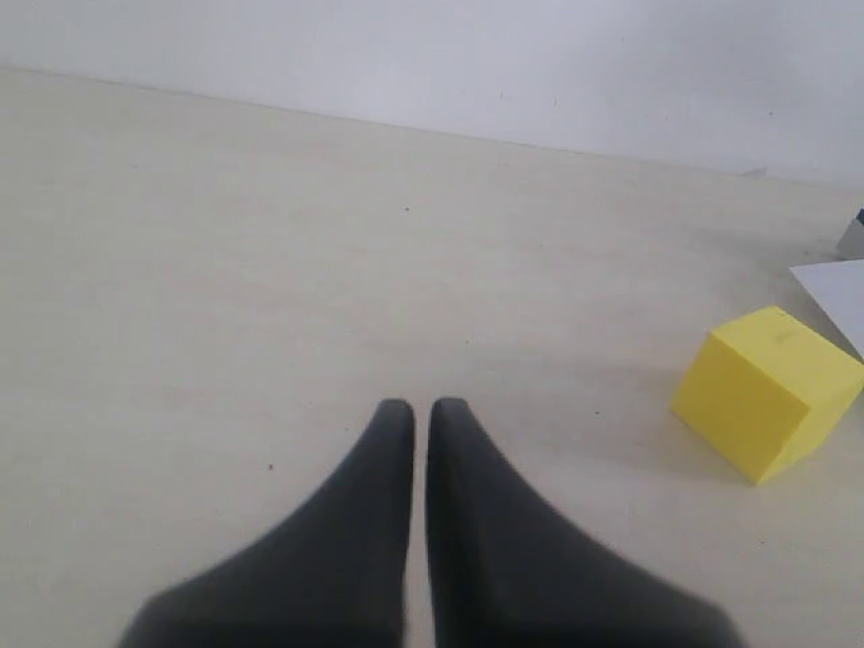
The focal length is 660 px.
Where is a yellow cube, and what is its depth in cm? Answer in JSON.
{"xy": [766, 388], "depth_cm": 33.1}
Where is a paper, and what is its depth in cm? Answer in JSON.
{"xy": [834, 284], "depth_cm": 48.0}
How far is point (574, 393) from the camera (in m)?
0.388
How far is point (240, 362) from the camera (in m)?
0.371
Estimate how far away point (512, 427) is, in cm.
35.9
